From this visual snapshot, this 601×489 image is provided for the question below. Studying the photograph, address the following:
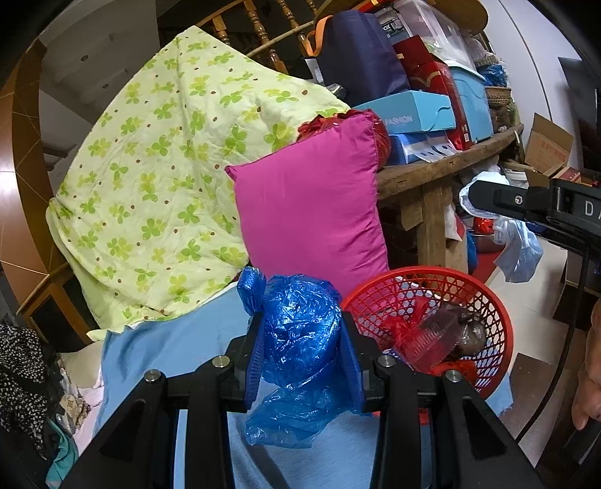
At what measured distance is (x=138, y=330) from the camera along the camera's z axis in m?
0.63

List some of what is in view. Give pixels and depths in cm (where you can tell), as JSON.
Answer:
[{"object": "wooden table", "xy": [432, 177], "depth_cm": 46.0}, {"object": "clear plastic container", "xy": [428, 339]}, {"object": "red basket", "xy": [500, 324]}, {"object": "light-blue sheet", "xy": [169, 339], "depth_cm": 64.6}, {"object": "green clover quilt", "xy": [165, 188], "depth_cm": 90.2}, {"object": "magenta pillow", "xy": [312, 211], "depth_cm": 38.4}]

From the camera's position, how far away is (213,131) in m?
0.68

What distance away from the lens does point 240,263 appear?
94.8 centimetres

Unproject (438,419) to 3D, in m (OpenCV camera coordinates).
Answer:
(0.046, 0.053, 0.052)

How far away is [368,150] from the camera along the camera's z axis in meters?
0.31

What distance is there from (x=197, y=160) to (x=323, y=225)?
689 mm

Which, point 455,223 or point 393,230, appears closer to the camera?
point 393,230

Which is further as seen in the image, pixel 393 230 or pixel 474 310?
pixel 393 230

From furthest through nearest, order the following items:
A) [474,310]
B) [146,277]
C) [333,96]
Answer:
[146,277] → [333,96] → [474,310]

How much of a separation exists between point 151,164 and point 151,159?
0.089 feet

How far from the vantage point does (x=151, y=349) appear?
60.2cm

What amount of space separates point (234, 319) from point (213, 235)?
1.565 feet

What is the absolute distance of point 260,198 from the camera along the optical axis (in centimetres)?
45.9

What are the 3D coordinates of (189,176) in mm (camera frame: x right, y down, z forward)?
(-500, -372, 918)

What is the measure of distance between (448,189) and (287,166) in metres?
0.50

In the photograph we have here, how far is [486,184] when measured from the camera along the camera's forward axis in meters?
0.10

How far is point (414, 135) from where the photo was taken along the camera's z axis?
1.605 feet
